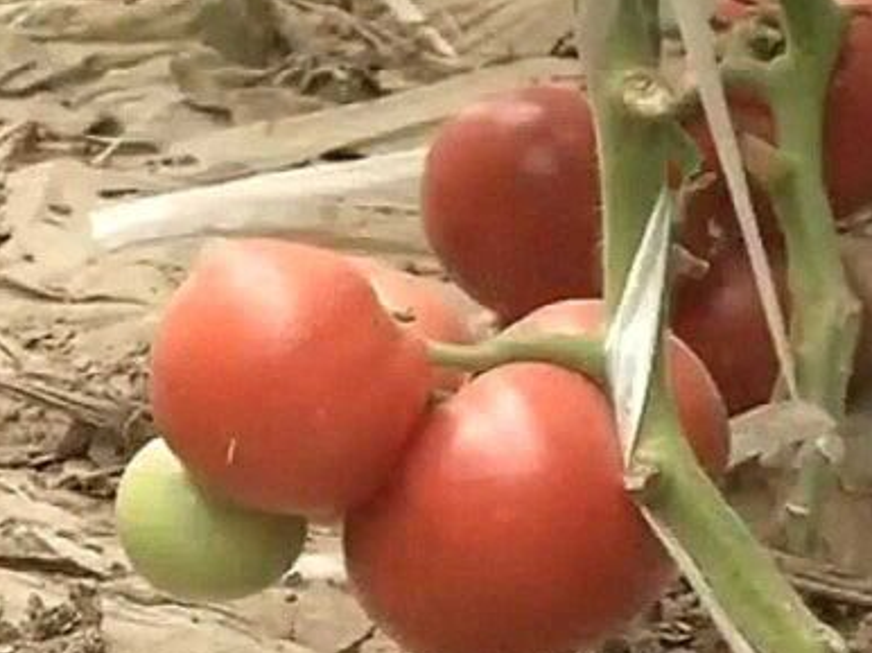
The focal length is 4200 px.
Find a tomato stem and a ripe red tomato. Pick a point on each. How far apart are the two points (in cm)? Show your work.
Tomato stem: pixel (520, 351), depth ≈ 99.6 cm
Ripe red tomato: pixel (507, 529), depth ≈ 96.9 cm
Gap in the image plane ≈ 4.1 cm
Depth gap = 99.6 - 96.9 = 2.7 cm
Distance = √(gap in the image plane² + depth gap²) = √(4.1² + 2.7²) = 4.9 cm
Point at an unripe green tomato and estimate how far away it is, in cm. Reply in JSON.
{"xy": [197, 534], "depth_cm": 100.4}
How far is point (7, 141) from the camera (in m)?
1.415
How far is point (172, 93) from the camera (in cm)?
146.6
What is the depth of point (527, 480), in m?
0.968
